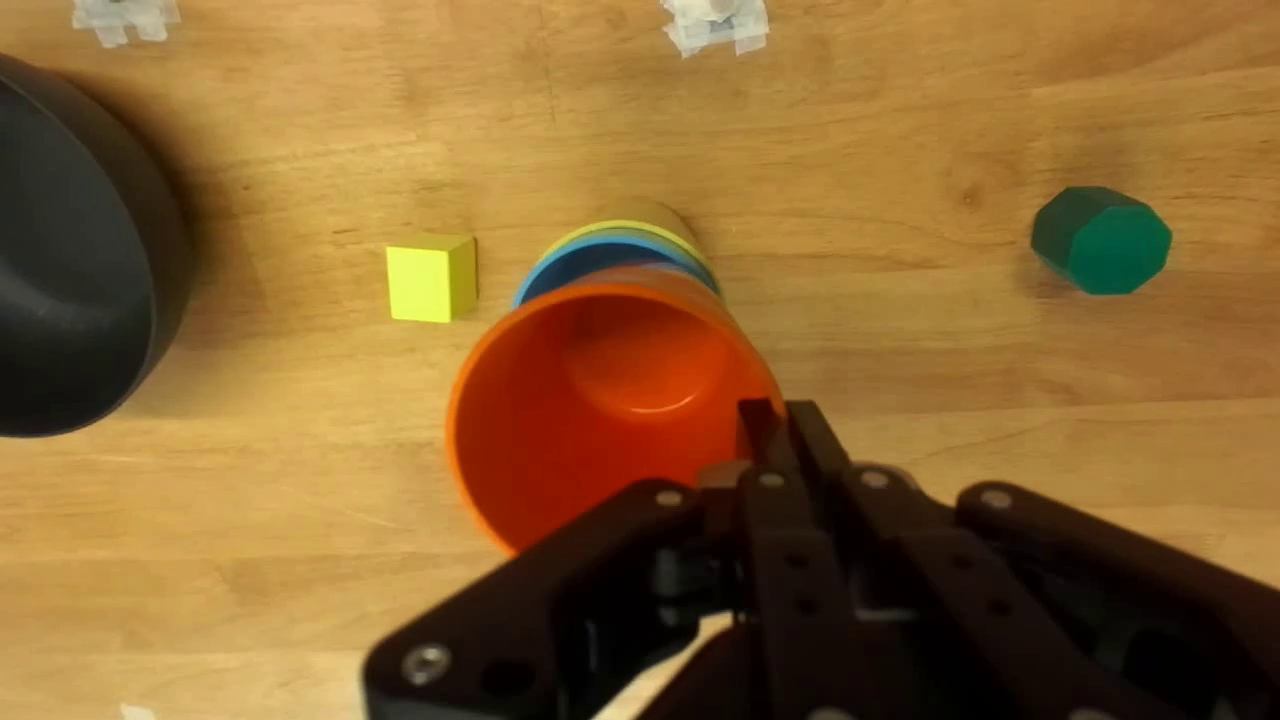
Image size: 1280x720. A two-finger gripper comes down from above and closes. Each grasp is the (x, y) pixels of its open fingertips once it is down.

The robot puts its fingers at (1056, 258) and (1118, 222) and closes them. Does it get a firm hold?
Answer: No

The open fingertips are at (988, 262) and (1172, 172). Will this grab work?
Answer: Yes

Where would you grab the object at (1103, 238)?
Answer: [[1037, 291], [1132, 167]]

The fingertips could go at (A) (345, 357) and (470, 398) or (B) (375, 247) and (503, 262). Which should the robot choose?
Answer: B

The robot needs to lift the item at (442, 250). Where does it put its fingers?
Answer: [[385, 266], [496, 274]]

